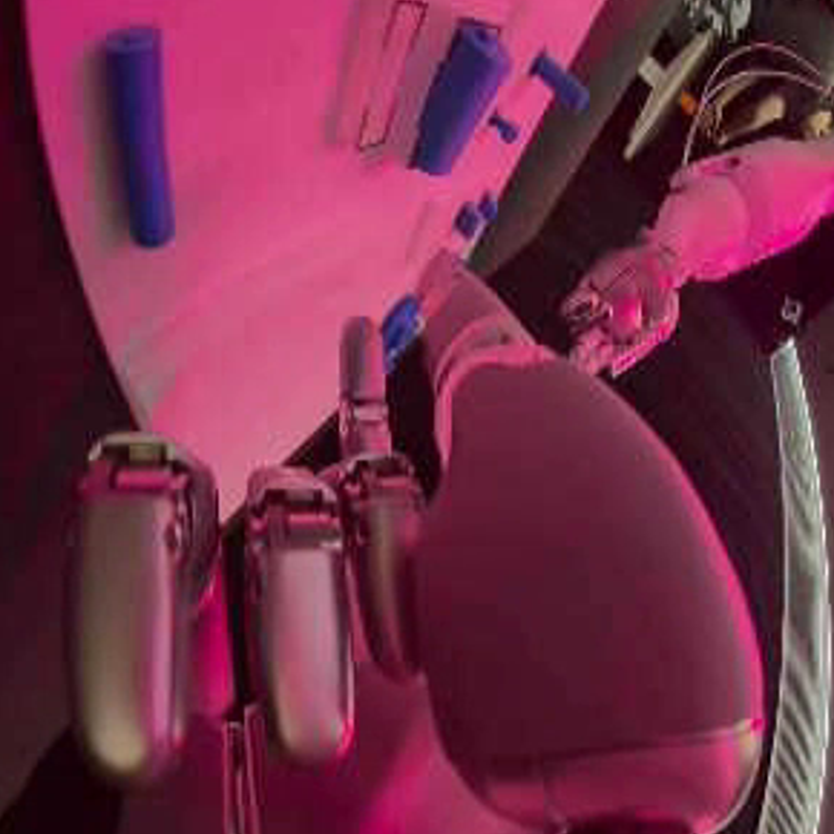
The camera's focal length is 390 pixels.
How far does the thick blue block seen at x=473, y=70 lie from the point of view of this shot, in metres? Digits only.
0.138
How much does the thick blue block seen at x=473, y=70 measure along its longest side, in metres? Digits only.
0.062
